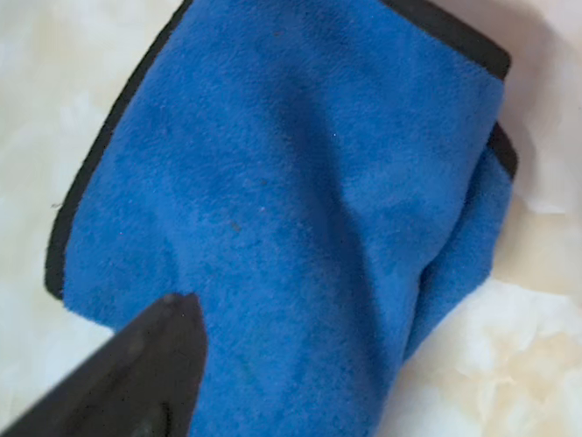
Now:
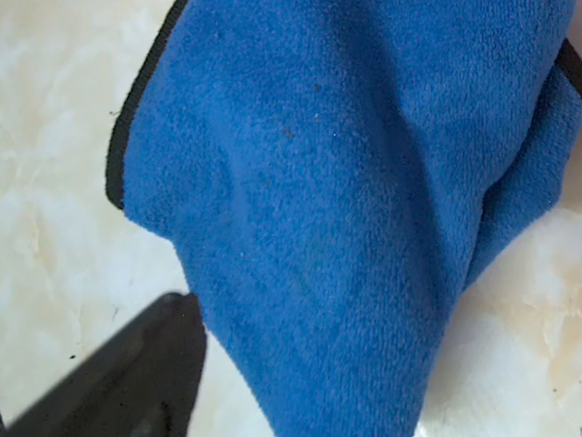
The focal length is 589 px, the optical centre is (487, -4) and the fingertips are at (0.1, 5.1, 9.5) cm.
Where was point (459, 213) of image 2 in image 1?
[397, 293]
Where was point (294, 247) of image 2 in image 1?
[239, 336]
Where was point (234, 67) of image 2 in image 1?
[183, 163]
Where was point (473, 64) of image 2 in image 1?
[410, 153]
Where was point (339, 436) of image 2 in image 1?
out of view
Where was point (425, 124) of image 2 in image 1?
[366, 210]
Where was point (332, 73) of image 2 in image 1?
[277, 166]
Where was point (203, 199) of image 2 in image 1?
[146, 287]
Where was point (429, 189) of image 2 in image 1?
[369, 272]
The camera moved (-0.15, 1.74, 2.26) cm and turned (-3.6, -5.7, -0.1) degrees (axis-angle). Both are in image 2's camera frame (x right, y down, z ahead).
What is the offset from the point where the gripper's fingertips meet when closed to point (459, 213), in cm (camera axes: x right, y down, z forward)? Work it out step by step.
In image 1: (397, 293)
Lens distortion: small, but non-square pixels can throw off triangulation
Depth by eye ≈ 17.6 cm
Right of the camera ≈ -0.8 cm
Down from the camera ≈ 6.1 cm
From the fingertips = (right, down, depth) - fingertips = (-0.8, 6.1, 17.6) - (0.1, 5.1, 9.5) = (-0.9, 1.0, 8.1) cm
Between the fingers? no
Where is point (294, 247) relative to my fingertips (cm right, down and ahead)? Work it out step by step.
In image 1: (239, 336)
Lens distortion: small, but non-square pixels can throw off triangulation
Depth by eye ≈ 16.2 cm
Right of the camera ≈ -5.3 cm
Down from the camera ≈ 6.5 cm
From the fingertips = (right, down, depth) - fingertips = (-5.3, 6.5, 16.2) - (0.1, 5.1, 9.5) = (-5.4, 1.4, 6.7) cm
Between the fingers? no
